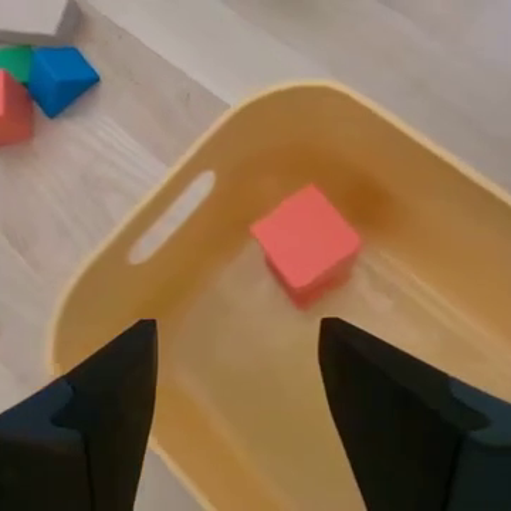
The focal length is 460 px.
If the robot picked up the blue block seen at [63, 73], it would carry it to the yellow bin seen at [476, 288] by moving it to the right in the frame.
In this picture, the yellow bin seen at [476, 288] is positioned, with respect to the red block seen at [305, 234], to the right.
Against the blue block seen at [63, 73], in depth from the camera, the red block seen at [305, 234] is closer.
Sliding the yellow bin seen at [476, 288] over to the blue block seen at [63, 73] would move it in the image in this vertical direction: up.
